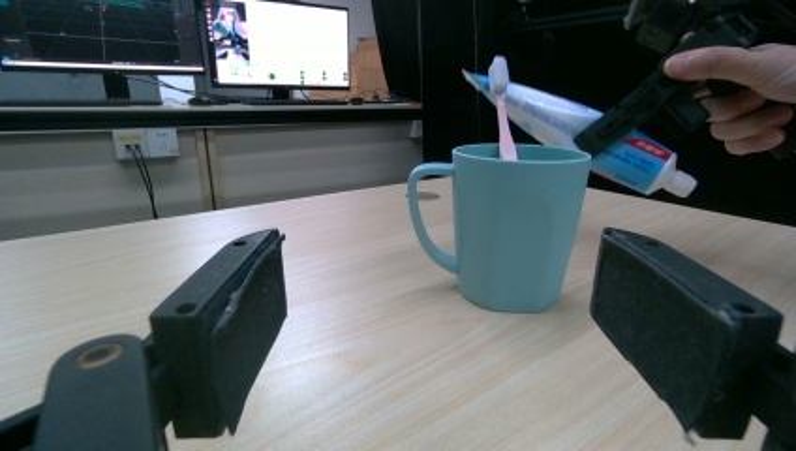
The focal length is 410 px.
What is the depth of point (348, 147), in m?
1.689
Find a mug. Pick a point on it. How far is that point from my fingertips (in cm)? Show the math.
Where the fingertips would meet: at (433, 253), depth: about 11.4 cm
Mug: at (511, 230), depth: about 24.3 cm
Forward = object depth - fingertip depth = 24.3 - 11.4 = 12.9 cm
Right of the fingertips: about 5.8 cm
Down from the fingertips: about -0.5 cm
Straight-line distance = sqrt(forward^2 + right^2 + down^2) = sqrt(12.9^2 + 5.8^2 + (-0.5)^2) = 14.2 cm
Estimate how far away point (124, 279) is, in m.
0.308
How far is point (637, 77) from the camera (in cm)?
113.0
